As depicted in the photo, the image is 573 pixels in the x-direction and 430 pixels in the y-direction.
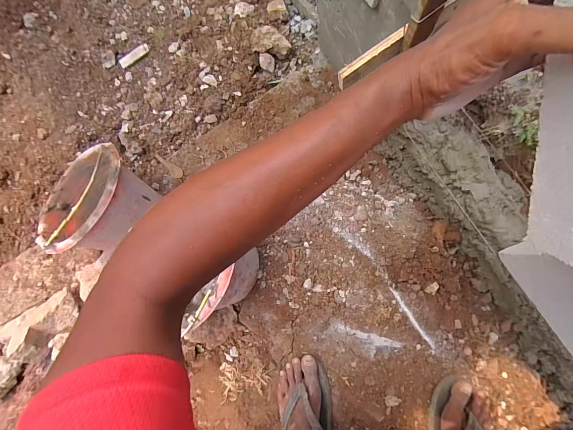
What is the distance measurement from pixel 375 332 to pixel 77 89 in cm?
111.1

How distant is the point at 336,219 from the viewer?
2.272 ft

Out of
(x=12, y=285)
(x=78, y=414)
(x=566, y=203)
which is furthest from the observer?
(x=12, y=285)

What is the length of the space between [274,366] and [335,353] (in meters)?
0.141

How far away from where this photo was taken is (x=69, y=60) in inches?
37.03

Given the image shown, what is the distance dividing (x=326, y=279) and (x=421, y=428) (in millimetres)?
340

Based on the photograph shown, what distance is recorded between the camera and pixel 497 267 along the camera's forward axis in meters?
0.593

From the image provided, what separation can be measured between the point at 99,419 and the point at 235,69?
0.927 meters

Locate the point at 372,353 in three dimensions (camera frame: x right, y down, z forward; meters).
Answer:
(0.182, 0.293, 0.618)

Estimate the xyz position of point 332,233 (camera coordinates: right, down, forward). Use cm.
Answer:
(10.9, 4.2, 68.8)

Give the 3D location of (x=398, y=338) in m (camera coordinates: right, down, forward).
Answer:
(0.240, 0.264, 0.626)

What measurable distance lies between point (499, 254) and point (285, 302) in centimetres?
46.1

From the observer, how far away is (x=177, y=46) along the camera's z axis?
91.3 cm

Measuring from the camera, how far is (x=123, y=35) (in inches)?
36.69

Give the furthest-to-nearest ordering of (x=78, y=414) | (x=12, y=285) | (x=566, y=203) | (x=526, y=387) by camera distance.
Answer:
(x=12, y=285) → (x=526, y=387) → (x=566, y=203) → (x=78, y=414)

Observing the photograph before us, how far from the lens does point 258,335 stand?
2.270 ft

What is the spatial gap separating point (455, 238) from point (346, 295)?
0.909 feet

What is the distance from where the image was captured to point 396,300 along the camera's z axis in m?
0.633

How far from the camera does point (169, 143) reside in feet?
2.943

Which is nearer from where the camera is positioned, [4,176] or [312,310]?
[312,310]

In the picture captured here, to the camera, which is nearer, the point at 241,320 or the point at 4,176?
the point at 241,320

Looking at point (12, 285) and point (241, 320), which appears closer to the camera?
point (241, 320)

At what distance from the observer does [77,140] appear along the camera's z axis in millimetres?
911
